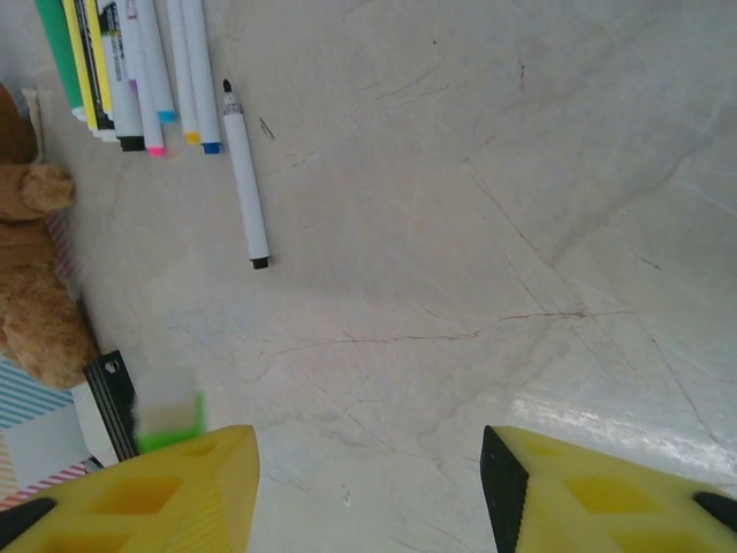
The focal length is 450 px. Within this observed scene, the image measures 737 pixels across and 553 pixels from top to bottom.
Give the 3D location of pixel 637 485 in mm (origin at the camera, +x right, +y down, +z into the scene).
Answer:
(40, 30, 66)

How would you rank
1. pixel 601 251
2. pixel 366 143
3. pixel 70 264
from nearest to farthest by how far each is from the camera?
1. pixel 601 251
2. pixel 366 143
3. pixel 70 264

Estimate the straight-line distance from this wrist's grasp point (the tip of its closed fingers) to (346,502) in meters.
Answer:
0.160

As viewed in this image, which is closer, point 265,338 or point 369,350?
point 369,350

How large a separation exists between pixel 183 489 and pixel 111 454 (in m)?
0.557

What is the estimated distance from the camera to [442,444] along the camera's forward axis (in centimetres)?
17.8

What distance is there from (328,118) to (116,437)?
38.2cm

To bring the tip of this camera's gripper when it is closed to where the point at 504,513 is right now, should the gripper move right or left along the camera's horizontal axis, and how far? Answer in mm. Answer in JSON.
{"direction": "right", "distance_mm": 23}

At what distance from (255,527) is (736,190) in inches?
12.81

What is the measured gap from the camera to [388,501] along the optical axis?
20.8 centimetres

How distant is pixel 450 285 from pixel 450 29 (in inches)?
3.19

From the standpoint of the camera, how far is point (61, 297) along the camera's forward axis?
0.428 m

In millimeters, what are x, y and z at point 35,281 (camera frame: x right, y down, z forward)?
(-298, 3, 407)

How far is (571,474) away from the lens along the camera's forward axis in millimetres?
69

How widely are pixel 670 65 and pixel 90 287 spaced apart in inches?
18.47

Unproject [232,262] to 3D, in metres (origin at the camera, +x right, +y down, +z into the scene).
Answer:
(-0.072, -0.009, 0.249)

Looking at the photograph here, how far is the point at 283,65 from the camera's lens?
0.613 feet

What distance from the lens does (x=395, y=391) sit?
188 millimetres

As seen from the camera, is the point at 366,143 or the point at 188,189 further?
the point at 188,189

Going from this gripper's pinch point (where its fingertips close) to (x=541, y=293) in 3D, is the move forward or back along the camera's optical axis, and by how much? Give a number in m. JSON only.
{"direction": "forward", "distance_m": 0.044}

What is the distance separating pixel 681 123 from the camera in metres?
0.105

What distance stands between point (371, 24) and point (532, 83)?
0.063 meters

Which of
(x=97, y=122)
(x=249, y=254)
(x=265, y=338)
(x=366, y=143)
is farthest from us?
(x=97, y=122)

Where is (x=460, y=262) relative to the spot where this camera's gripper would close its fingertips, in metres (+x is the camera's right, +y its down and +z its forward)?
(0.031, -0.040, 0.061)

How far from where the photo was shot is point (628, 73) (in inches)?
4.30

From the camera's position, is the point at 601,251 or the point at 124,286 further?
the point at 124,286

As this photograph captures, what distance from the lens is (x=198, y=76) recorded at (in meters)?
0.220
